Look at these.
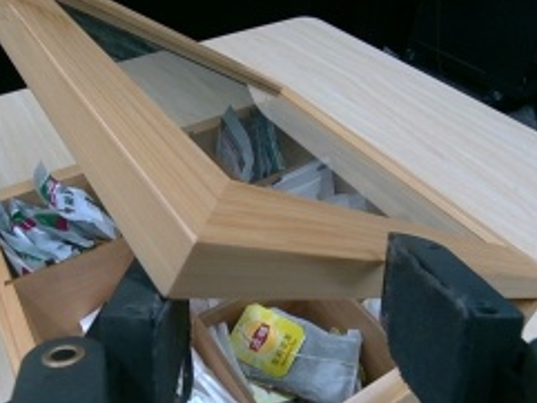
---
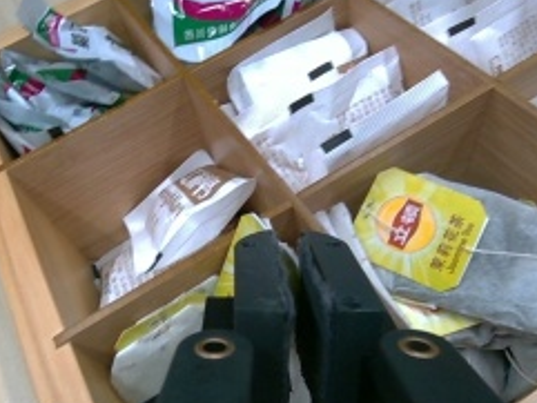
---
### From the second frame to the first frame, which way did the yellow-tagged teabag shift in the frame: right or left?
Left.

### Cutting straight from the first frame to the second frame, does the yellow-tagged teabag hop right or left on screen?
Right.

